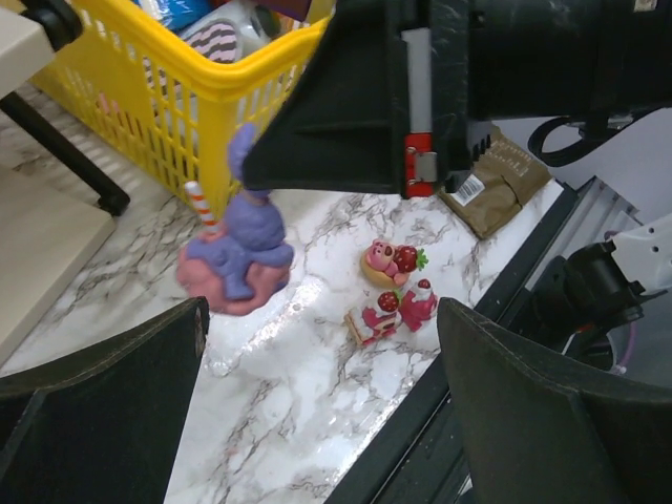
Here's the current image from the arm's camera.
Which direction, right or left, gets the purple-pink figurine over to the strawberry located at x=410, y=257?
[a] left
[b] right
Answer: b
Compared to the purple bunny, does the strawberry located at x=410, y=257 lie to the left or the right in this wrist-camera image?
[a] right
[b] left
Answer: a
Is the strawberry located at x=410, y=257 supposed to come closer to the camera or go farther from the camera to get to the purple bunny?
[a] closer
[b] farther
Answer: a
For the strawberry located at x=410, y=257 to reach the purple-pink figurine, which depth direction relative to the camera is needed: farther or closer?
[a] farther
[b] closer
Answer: b
